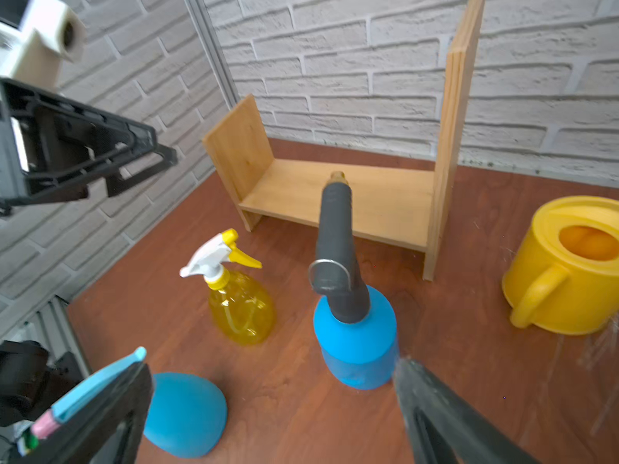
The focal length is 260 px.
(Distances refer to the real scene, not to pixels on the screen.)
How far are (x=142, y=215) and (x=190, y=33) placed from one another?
0.503 metres

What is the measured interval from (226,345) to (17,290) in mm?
558

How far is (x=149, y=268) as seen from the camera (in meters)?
0.579

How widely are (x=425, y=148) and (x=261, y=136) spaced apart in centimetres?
37.0

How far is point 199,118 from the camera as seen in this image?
782 millimetres

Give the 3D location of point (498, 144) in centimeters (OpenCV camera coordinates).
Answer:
(35.2, -15.5, 54.2)

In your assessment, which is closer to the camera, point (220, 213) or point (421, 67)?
point (421, 67)

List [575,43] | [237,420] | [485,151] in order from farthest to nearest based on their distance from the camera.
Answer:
[485,151], [575,43], [237,420]

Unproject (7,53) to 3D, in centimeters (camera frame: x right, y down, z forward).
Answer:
(-22.1, -12.2, 16.1)

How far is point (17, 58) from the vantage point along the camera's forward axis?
0.161 metres

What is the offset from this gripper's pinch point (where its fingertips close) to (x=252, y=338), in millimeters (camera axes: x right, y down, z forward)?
(-79, 103, 300)

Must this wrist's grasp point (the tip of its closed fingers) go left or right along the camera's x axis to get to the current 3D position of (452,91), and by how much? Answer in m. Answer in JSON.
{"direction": "right", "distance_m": 0.128}

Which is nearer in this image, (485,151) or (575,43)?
(575,43)

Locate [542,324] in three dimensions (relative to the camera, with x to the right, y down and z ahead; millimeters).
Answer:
(271, 102, 350)

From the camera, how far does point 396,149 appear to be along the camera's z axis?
2.183ft

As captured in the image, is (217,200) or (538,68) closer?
(538,68)

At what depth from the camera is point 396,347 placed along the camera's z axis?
12.45 inches

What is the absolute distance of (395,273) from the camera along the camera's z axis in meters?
0.448

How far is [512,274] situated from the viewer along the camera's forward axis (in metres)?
0.365

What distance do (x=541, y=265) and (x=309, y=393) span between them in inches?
11.80

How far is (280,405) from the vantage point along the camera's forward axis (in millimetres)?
356

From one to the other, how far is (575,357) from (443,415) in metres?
0.372

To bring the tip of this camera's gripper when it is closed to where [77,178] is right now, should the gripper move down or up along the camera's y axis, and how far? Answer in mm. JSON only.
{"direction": "up", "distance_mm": 82}

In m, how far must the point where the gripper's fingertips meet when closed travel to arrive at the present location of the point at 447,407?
0.052

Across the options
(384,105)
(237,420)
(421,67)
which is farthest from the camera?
(384,105)

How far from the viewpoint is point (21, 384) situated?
314 millimetres

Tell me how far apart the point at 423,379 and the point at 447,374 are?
0.313 m
